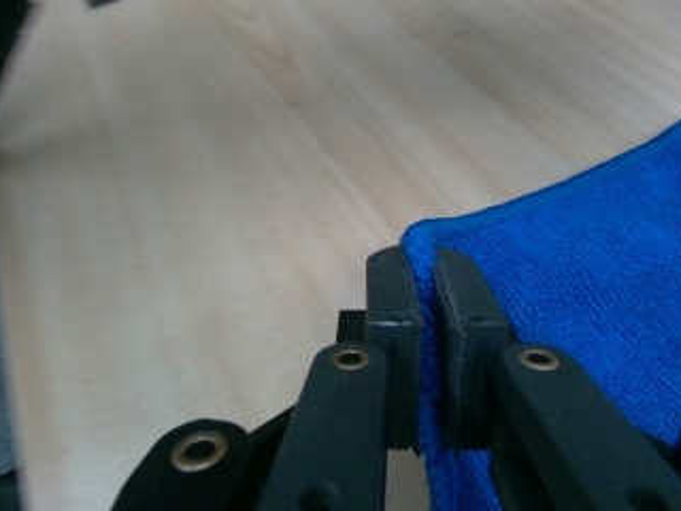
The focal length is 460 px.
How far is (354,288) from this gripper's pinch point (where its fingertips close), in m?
0.033

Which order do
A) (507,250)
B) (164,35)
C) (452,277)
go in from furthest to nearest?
(164,35), (507,250), (452,277)

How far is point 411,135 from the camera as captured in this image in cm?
17.1

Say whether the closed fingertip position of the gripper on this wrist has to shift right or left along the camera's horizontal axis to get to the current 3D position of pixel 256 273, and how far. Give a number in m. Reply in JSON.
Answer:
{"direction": "left", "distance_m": 0.044}

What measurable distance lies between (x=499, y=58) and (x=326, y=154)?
86 mm

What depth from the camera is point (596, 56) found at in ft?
0.595

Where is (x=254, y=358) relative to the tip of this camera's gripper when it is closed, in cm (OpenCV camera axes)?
(-4.2, 2.3, 2.2)

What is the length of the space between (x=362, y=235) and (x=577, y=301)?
69 mm

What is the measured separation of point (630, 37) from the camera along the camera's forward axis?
0.185 m

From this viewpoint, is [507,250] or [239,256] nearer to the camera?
[507,250]

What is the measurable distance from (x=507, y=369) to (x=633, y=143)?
133mm

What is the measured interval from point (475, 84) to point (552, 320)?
4.46 inches

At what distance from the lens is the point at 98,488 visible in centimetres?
12.2

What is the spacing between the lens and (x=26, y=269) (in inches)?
6.40

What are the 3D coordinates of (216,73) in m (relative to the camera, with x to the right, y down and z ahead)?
(-0.054, -0.080, 0.206)

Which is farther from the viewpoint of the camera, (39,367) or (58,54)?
(58,54)

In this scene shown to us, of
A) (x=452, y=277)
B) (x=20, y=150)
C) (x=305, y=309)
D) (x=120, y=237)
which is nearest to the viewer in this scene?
(x=452, y=277)

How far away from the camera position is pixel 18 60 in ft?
0.756

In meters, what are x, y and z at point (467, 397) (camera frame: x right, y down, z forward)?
(0.021, 0.023, 0.074)

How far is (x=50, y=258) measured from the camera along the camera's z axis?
163mm

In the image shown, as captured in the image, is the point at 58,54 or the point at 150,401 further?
the point at 58,54

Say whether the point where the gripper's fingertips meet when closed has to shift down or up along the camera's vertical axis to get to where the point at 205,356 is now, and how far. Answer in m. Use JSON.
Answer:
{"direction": "down", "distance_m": 0.023}

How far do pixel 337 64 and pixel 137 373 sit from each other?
14.3 cm

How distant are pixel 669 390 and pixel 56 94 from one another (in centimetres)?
24.8

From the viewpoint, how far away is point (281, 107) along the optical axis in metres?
0.189

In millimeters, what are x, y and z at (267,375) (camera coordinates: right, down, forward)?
(-20, 33, 131)

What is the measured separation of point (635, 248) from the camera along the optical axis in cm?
11.1
